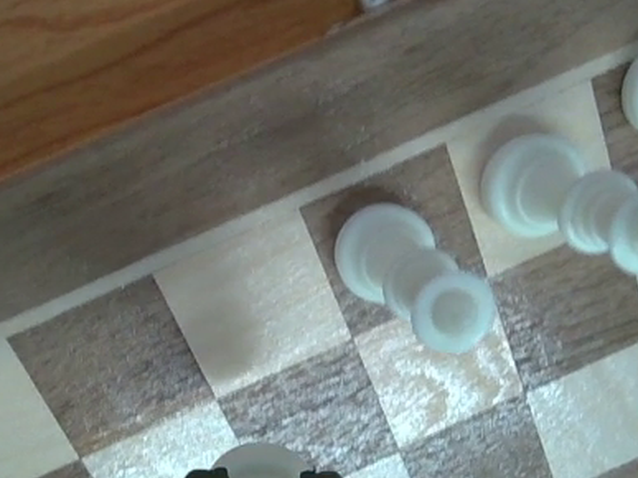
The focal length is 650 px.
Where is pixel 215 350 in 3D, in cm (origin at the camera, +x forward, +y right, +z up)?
(12.7, -2.1, -2.2)

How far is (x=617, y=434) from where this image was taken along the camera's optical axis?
6.00 inches

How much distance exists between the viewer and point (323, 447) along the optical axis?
0.450 ft

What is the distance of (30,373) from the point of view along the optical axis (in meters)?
0.119

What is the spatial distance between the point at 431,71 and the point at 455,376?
0.063 meters

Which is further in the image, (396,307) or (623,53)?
(623,53)

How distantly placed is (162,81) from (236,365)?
0.061 meters

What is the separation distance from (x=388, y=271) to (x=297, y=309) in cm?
3.0

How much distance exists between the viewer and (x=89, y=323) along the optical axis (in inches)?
4.72

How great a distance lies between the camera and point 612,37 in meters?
0.129

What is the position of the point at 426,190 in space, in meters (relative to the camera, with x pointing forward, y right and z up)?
(0.128, 0.021, 0.009)

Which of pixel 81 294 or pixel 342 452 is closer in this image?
pixel 81 294

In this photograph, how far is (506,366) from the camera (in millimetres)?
142

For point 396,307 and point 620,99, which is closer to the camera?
point 396,307

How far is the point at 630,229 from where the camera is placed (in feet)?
0.310

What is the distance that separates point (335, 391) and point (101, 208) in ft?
0.198

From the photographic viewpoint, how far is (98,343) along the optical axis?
121mm

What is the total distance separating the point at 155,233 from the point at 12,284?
0.028 m

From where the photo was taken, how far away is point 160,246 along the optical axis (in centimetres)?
11.9

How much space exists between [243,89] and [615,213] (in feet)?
0.209

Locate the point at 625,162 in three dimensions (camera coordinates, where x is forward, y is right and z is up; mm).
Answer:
(136, 61, 15)
